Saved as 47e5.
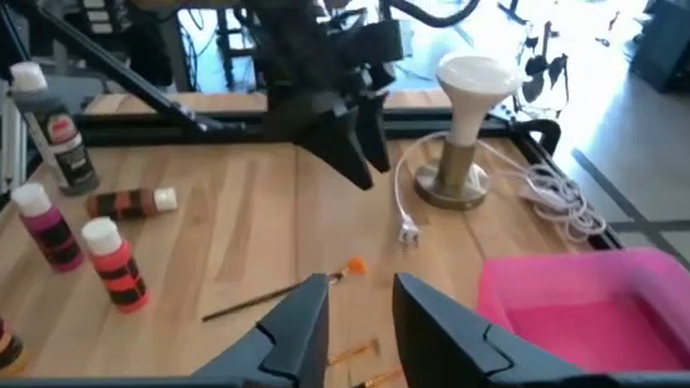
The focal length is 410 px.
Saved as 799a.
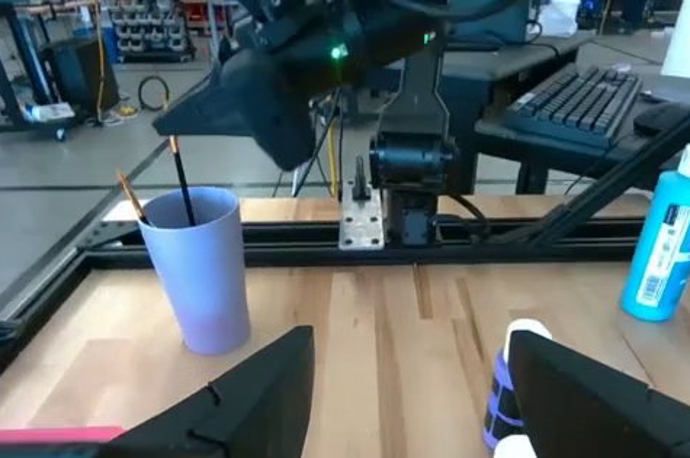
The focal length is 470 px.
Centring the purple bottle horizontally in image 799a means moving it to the left.
